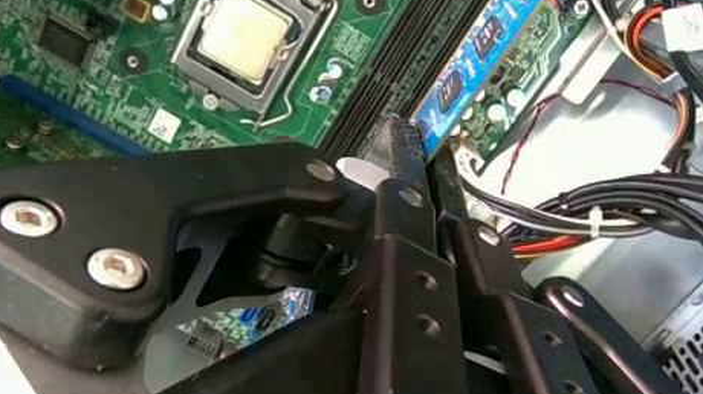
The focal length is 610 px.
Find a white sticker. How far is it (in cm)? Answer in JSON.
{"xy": [686, 29], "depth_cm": 17.7}
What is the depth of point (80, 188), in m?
0.084
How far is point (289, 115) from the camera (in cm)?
26.9
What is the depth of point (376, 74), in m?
0.254
